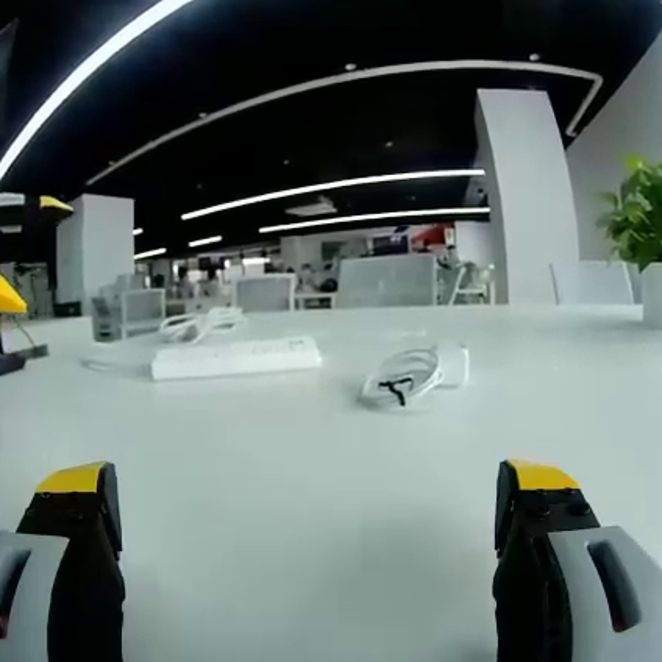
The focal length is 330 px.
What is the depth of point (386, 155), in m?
3.724
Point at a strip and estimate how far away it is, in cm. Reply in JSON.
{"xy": [234, 358], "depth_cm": 38.7}
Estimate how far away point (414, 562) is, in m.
0.095
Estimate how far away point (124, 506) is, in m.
0.129
